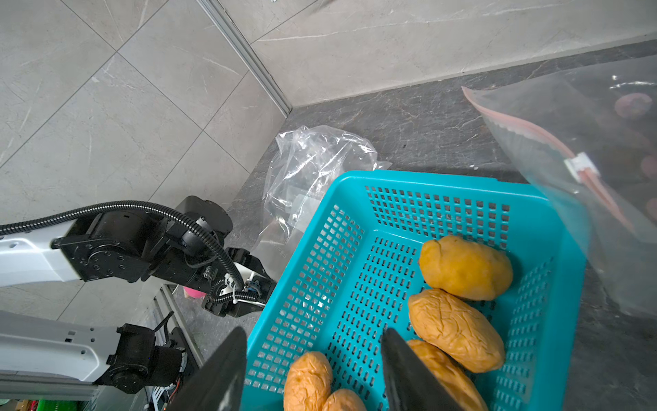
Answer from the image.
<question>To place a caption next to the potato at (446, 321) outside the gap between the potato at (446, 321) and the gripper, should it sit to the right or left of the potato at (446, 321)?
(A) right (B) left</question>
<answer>A</answer>
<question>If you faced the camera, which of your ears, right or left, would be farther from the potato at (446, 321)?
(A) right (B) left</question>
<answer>A</answer>
